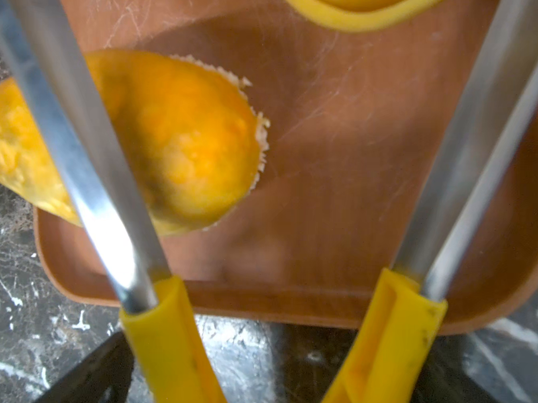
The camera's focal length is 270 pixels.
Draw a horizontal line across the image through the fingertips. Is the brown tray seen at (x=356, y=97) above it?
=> Yes
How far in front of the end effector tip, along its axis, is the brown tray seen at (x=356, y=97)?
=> 4.6 cm
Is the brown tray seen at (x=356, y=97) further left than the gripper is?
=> No
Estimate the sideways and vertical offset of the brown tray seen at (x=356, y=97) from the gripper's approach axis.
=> 3.5 cm right, then 7.2 cm up
